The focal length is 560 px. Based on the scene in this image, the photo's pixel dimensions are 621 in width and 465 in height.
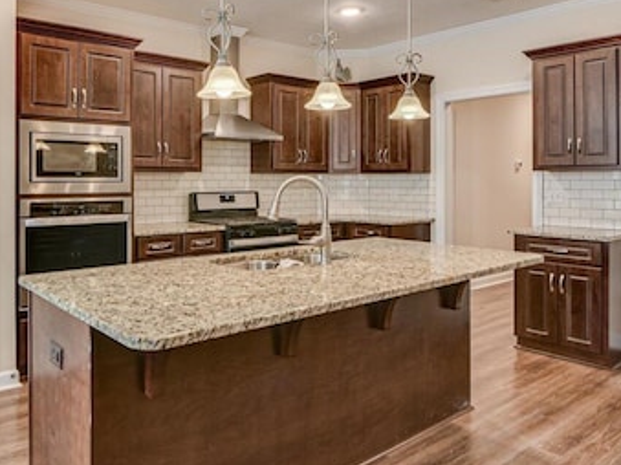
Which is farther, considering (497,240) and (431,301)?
(497,240)

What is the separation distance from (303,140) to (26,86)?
285cm

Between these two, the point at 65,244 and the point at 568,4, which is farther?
the point at 568,4

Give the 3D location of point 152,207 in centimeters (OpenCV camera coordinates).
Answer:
(-140, -22, 481)

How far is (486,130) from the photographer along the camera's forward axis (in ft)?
23.6

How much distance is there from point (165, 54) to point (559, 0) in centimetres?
327

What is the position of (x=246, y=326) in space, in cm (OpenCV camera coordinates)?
(-18, 26, 156)

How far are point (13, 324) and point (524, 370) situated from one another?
337 centimetres

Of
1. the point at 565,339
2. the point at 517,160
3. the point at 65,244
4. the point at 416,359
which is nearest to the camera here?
the point at 416,359

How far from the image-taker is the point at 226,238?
4552 mm

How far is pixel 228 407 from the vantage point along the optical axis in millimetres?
2091

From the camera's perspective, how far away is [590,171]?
14.5 feet

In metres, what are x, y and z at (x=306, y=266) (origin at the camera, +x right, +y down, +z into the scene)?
(-0.03, 0.15, 2.60)

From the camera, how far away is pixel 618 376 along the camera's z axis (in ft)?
13.3

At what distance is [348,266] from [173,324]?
1.20 metres

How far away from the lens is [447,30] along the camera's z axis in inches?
212

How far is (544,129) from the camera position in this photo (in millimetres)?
4538

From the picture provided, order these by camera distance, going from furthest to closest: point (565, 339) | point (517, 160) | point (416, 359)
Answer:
point (517, 160)
point (565, 339)
point (416, 359)

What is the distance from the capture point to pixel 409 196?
5973 mm

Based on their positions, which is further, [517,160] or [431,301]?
[517,160]

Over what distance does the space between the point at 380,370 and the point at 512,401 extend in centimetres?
120

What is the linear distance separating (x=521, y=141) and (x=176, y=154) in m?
4.70

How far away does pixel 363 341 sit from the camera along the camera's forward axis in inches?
103
